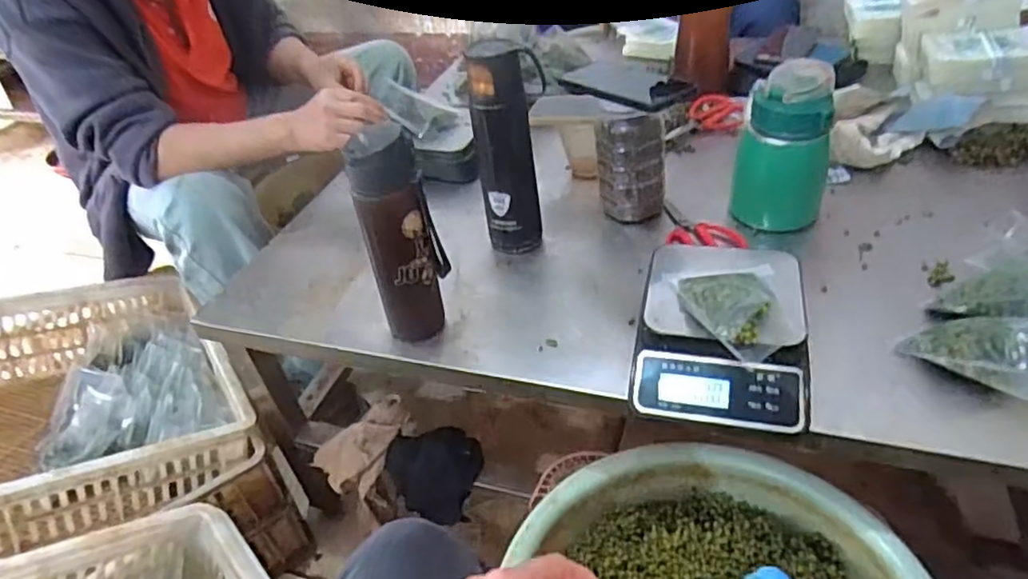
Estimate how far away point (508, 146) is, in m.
0.718
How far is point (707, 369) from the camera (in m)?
0.590
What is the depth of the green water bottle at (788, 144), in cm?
76.2
